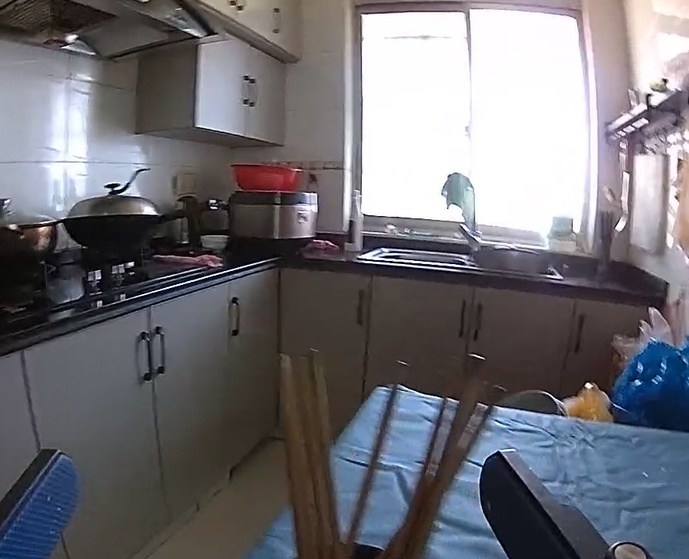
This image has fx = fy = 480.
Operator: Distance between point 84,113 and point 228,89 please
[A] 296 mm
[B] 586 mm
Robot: B
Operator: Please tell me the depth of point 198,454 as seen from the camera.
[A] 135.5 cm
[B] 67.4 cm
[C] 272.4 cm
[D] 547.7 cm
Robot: A
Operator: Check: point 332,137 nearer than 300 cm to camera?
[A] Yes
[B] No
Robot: A
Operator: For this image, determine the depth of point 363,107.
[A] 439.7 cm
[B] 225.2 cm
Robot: B
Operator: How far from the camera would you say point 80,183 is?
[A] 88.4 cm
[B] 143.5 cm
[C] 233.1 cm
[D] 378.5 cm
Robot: B
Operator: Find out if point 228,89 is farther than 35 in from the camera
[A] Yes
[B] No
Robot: A
